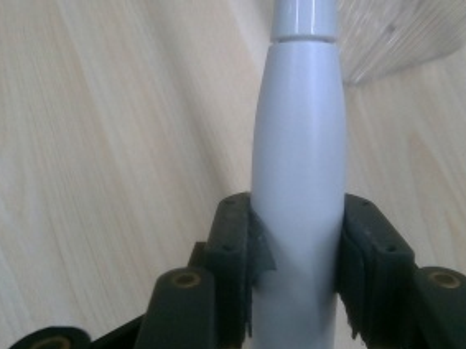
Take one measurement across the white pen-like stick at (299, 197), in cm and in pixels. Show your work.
Actual size ≈ 2.3 cm
Endpoints: (251, 197), (343, 197)
Size in the image = 343 − 251 = 92 px
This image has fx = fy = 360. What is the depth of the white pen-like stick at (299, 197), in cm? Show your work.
Distance = focal length × actual size ÷ size in the image = 360 × 2.3 ÷ 92 = 9.0 cm
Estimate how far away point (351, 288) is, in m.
0.083
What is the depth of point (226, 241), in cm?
7.7
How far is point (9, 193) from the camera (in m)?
0.162
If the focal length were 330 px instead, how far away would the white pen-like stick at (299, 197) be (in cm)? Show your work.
Distance = focal length × actual size ÷ size in the image = 330 × 2.3 ÷ 92 = 8.2 cm
